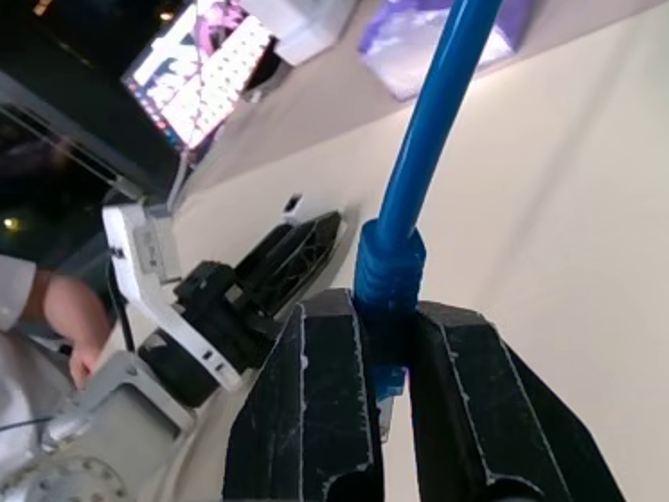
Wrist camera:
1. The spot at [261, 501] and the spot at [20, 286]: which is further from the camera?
spot at [20, 286]
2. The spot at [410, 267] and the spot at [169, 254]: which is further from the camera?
spot at [169, 254]
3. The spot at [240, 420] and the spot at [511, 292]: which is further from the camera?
spot at [511, 292]
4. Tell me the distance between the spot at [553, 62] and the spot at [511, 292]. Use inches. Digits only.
5
